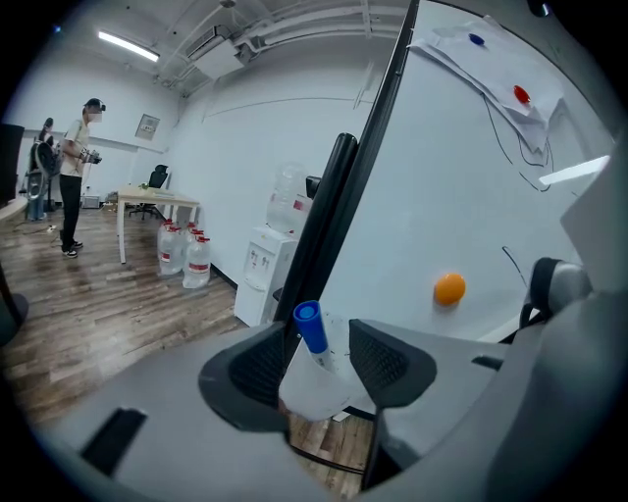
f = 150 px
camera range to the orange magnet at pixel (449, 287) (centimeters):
10.1
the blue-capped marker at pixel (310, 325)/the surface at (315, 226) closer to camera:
blue-capped marker at pixel (310, 325)
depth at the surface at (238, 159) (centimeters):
137.6
